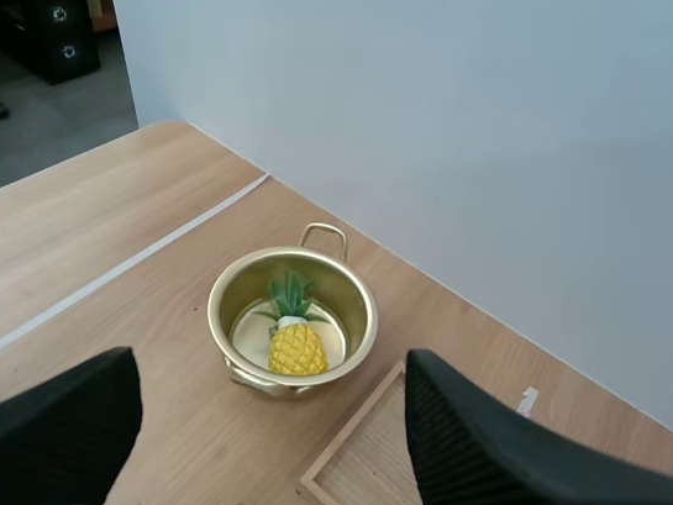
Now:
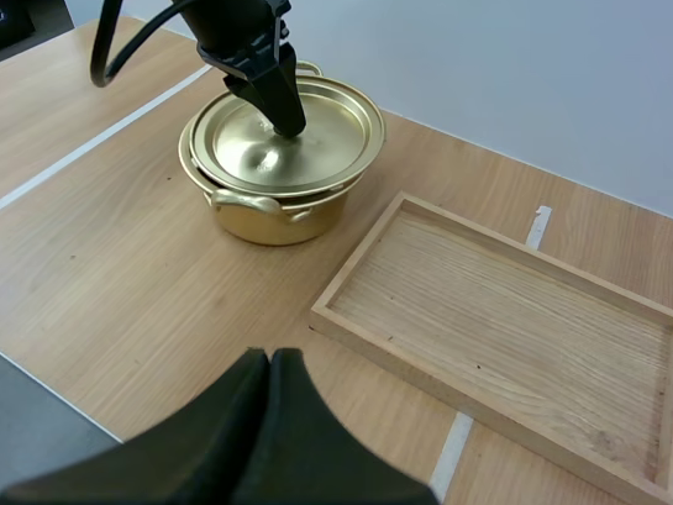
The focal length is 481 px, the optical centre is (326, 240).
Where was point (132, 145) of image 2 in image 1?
[169, 267]
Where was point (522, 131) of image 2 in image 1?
[523, 310]
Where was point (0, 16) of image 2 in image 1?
[71, 52]
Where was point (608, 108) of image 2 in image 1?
[601, 314]
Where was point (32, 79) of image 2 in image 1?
[92, 182]
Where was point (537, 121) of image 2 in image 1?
[537, 306]
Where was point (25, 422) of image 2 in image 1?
hidden
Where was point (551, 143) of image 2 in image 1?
[547, 327]
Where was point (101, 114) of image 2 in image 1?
[147, 228]
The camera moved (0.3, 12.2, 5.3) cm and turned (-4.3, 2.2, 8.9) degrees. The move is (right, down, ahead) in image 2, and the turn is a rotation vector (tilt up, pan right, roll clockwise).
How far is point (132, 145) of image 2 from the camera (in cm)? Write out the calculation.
In image 1: (169, 267)
Lens distortion: small
With the camera's turn undone = (169, 267) rotated by (4.3, -2.2, -8.9) degrees = (152, 257)
Disparity in y = 257 − 145 = 112 px
Pixels from centre = 257 − 240 = 17 px
Depth = (focal length × move down − pixels from centre × move ahead) / disparity = (481 × 12.2 − 17 × 5.3) / 112 = (5868.2 − 90.1) / 112 = 5778.1 / 112 = 51.6 cm
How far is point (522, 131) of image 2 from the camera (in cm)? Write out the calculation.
In image 1: (523, 310)
Lens distortion: small
With the camera's turn undone = (523, 310) rotated by (4.3, -2.2, -8.9) degrees = (506, 244)
Disparity in y = 244 − 131 = 113 px
Pixels from centre = 244 − 240 = 4 px
Depth = (focal length × move down − pixels from centre × move ahead) / disparity = (481 × 12.2 − 4 × 5.3) / 113 = (5868.2 − 21.2) / 113 = 5847 / 113 = 51.7 cm
